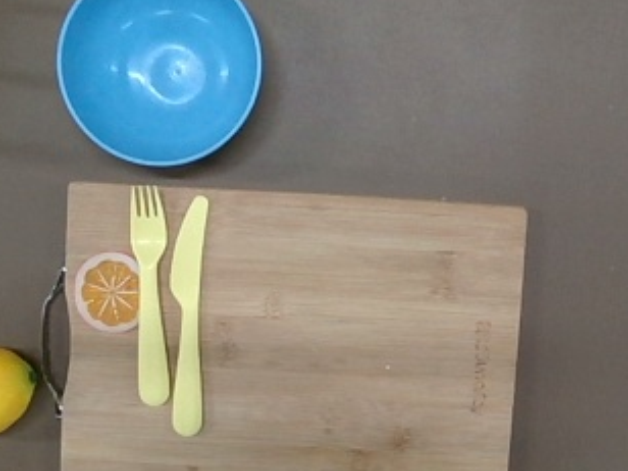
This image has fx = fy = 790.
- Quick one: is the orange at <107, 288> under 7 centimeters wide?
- yes
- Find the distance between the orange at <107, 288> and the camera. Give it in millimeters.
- That's 564 millimeters.
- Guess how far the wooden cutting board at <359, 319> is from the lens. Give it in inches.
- About 22 inches.
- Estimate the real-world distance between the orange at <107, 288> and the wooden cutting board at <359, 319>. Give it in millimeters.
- approx 182 millimeters
